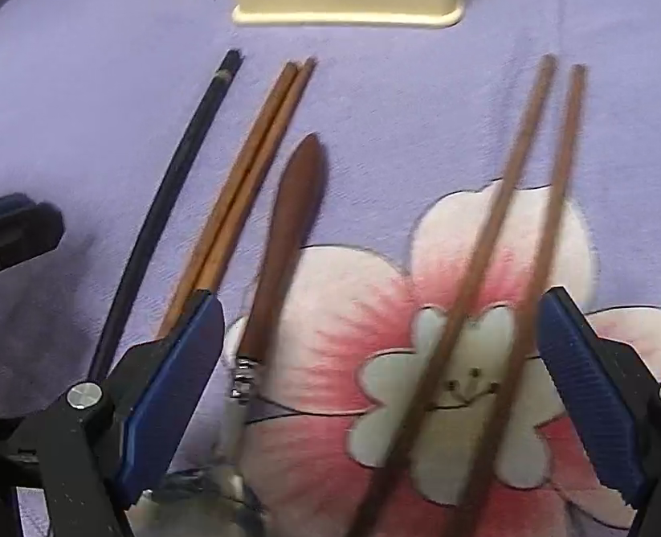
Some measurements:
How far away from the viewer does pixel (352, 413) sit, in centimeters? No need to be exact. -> 14 centimeters
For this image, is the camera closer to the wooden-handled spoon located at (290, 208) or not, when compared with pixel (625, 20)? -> Yes
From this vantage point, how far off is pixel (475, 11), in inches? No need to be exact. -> 9 inches
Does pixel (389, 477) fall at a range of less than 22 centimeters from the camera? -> Yes
